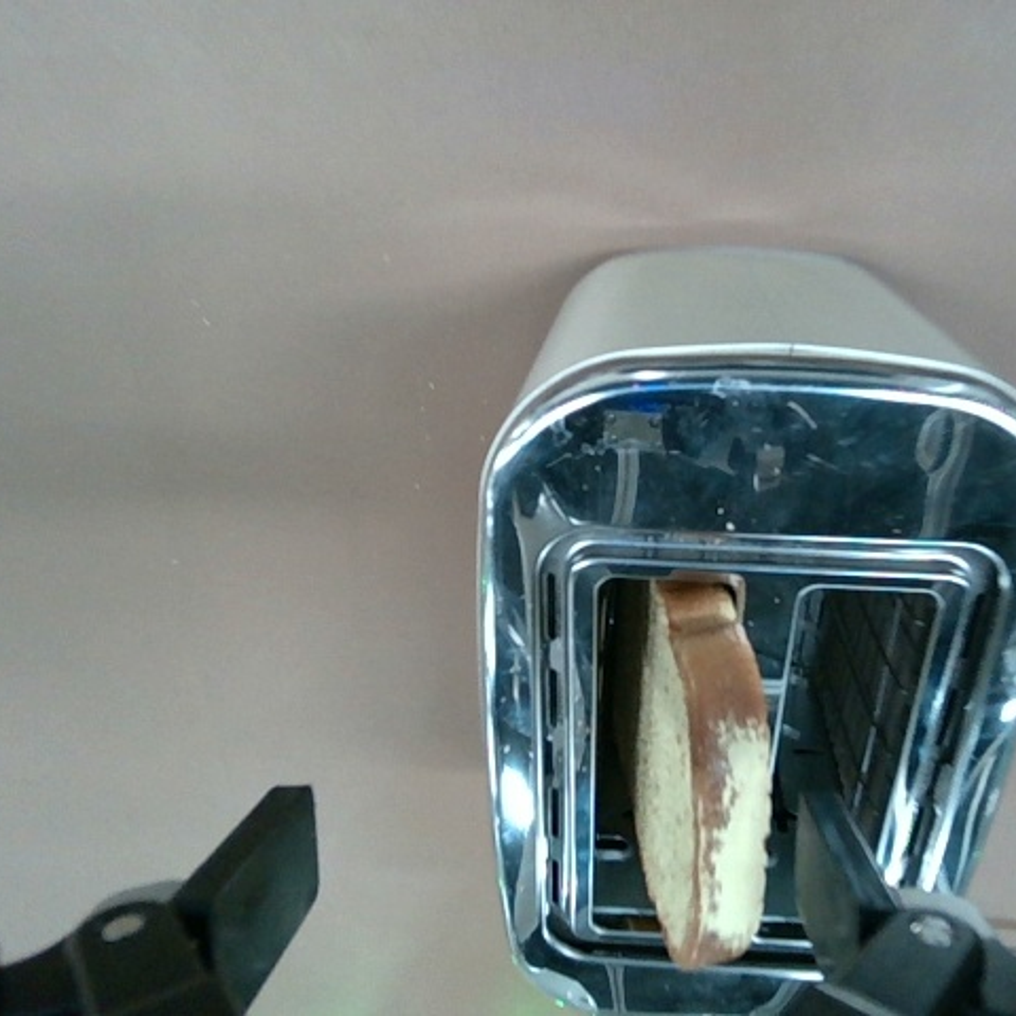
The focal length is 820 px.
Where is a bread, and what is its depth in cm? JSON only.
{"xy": [699, 773], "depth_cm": 18.8}
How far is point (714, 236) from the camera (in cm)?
34.2
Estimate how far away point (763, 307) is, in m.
0.232
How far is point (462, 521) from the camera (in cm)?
40.8
